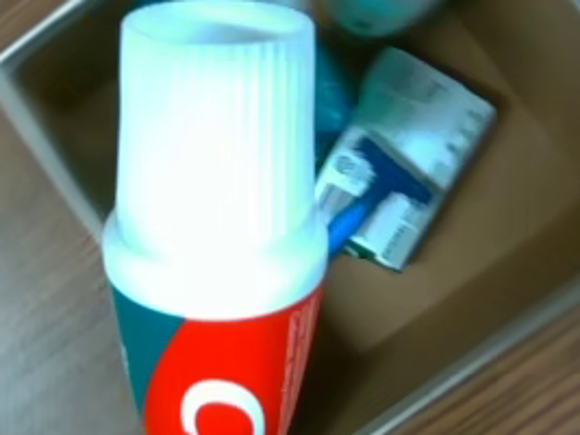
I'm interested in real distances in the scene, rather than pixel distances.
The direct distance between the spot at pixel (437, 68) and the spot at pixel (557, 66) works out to 6.5 cm.
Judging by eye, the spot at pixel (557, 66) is 29.5 cm from the camera.
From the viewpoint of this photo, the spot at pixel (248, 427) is 6.4 cm away.
